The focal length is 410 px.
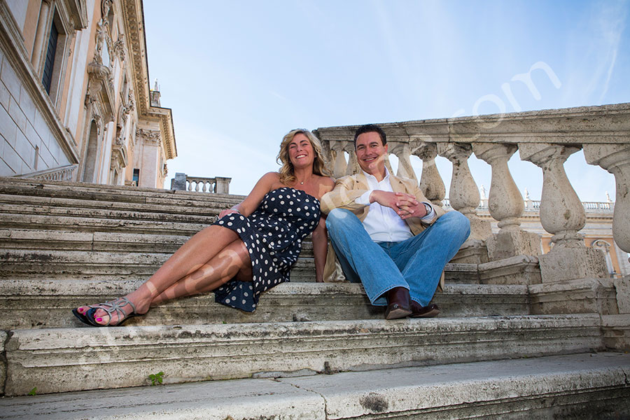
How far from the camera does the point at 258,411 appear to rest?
1.12 m

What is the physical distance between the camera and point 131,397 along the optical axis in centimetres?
127

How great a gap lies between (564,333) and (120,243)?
2680 millimetres

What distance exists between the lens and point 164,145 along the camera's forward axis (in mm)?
29328

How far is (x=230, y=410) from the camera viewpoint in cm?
111

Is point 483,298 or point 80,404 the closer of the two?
point 80,404

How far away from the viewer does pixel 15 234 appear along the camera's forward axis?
250 centimetres

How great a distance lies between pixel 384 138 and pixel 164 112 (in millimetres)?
25058

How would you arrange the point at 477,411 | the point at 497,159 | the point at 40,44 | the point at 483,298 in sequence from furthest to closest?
1. the point at 40,44
2. the point at 497,159
3. the point at 483,298
4. the point at 477,411

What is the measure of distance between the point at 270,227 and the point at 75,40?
404 inches

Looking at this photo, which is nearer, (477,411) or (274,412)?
(274,412)

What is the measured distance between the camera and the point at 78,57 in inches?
412

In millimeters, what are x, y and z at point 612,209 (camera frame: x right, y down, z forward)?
(19000, -22, 26359)

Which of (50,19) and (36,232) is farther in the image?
(50,19)

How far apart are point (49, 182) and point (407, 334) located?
15.3 feet

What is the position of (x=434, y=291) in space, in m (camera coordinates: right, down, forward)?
(0.61, 0.42, 2.11)

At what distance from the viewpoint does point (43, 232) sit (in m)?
2.56

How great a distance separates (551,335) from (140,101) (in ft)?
83.2

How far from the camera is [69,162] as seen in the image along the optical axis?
9.97 meters

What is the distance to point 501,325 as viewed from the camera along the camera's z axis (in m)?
1.97

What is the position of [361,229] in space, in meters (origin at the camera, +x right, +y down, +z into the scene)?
(0.25, 0.11, 2.19)

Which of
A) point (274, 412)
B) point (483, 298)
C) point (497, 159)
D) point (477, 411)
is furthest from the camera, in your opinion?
point (497, 159)

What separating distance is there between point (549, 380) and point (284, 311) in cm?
116
